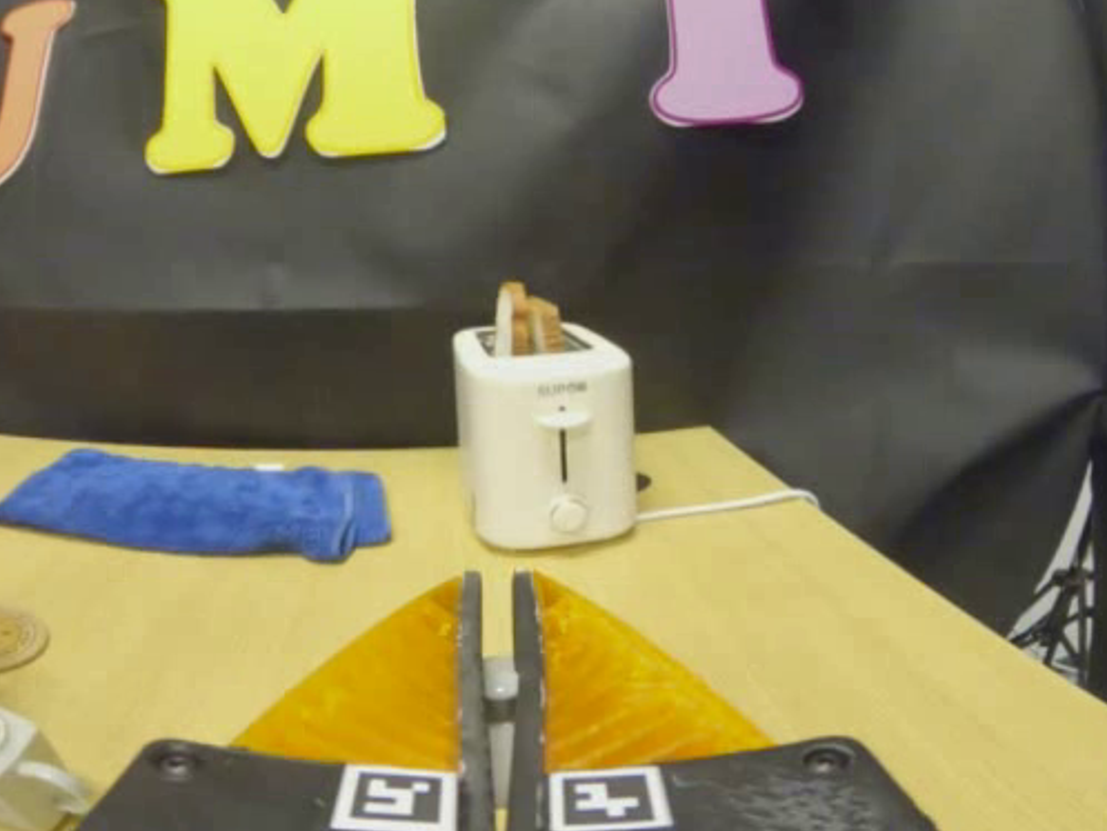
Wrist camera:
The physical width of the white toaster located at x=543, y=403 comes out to 12.7 cm.
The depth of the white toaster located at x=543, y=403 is 50.7 cm.
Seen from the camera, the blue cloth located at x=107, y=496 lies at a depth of 61.3 cm.
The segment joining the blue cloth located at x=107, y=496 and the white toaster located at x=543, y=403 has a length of 43.5 cm.
